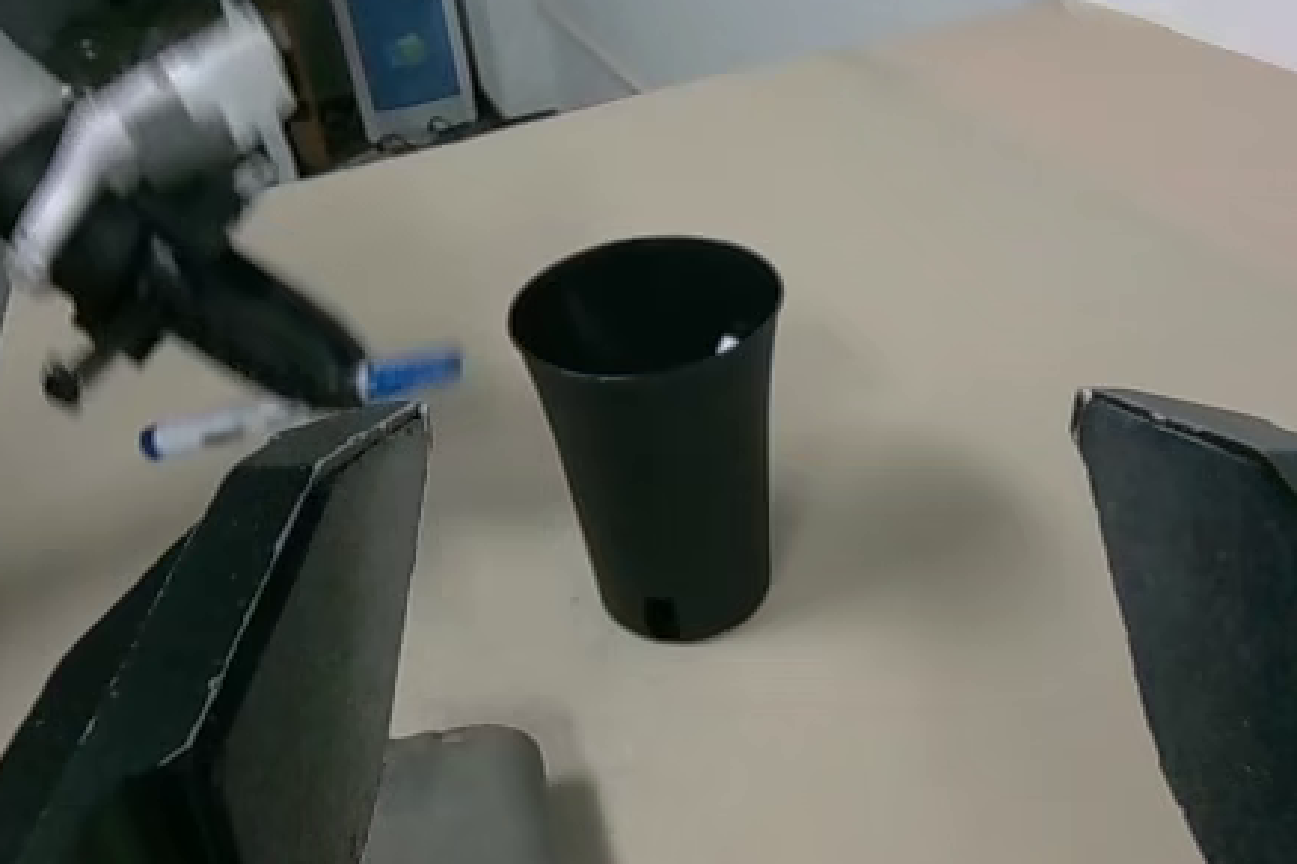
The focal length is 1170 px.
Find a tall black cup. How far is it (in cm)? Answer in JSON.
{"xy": [642, 334], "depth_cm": 37.5}
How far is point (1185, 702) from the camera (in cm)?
8.4
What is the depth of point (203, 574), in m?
0.07
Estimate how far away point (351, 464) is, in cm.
8.3
